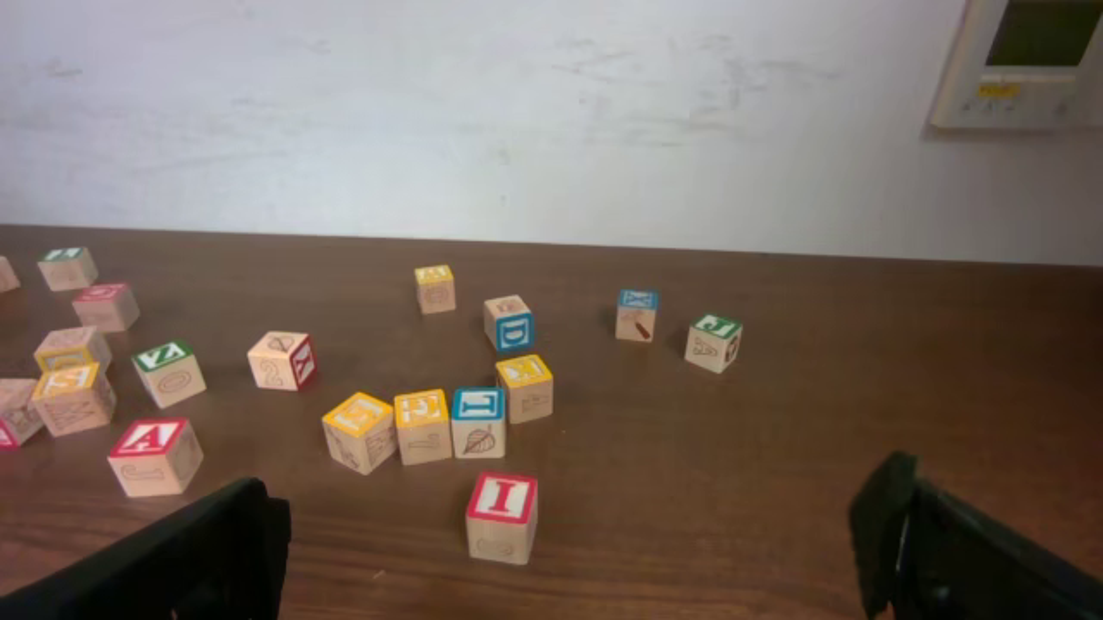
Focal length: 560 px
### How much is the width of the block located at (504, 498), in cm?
3.3 cm.

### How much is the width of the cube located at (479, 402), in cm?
3.0 cm.

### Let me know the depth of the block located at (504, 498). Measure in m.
0.276 m.

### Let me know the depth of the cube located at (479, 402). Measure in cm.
33.9 cm.

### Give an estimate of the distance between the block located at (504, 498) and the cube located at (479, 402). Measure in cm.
7.6 cm.

